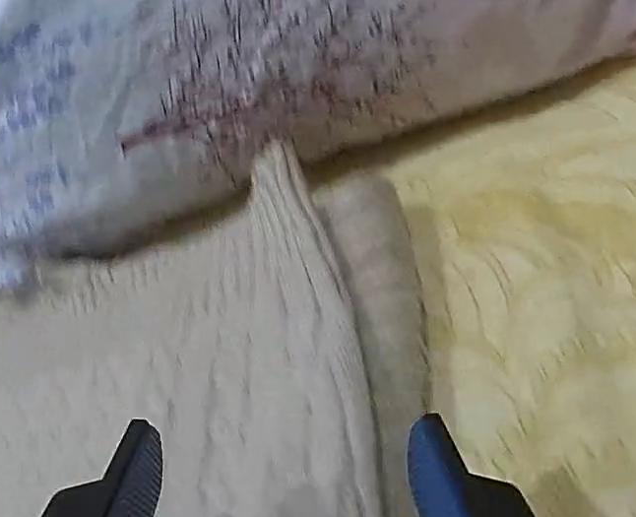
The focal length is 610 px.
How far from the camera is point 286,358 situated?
0.188 metres

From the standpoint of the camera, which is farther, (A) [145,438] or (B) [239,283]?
(B) [239,283]

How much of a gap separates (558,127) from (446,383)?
11.5 cm

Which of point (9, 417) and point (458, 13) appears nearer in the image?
point (458, 13)

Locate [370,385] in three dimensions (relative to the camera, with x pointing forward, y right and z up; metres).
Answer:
(0.162, 0.014, -0.034)

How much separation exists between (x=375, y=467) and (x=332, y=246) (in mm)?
81

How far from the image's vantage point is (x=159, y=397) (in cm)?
21.6

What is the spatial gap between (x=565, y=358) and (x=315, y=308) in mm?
78

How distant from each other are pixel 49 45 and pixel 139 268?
11.0cm

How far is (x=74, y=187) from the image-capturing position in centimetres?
26.6

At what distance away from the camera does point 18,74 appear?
0.241 m

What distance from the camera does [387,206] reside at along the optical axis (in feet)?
0.682

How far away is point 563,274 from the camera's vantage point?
178 millimetres

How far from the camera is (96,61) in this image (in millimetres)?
230

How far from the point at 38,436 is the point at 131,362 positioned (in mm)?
58

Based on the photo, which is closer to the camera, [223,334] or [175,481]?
[175,481]

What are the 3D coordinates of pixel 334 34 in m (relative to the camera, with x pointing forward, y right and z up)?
(0.214, 0.007, 0.082)

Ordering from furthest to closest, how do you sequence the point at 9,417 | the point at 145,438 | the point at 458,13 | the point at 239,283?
the point at 9,417
the point at 239,283
the point at 458,13
the point at 145,438

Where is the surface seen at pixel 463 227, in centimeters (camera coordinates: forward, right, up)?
(21.3, 5.2, 1.1)

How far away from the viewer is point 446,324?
0.625ft

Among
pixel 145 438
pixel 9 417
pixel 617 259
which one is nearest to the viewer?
pixel 145 438

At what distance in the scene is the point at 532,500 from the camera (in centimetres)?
13.9
